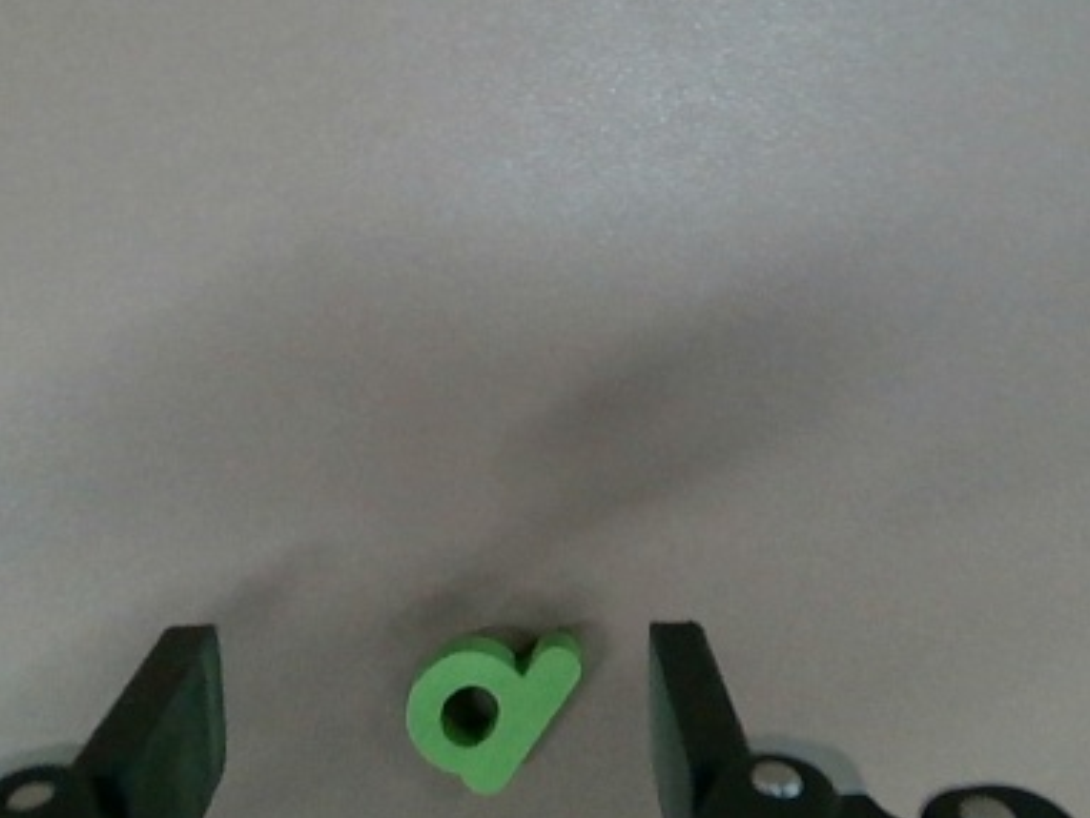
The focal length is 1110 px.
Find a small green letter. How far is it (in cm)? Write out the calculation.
Pixel: (479, 710)
Edges: (439, 655), (544, 729)
Size in pixels = sqrt((544 - 439)^2 + (729 - 655)^2) = 128 px
Actual size ≈ 2.4 cm
Depth = focal length * actual size / size in pixels = 1110 * 2.4 / 128 = 20.8 cm
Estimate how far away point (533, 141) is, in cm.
20.7
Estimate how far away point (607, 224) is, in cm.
20.7
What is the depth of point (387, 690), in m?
0.211
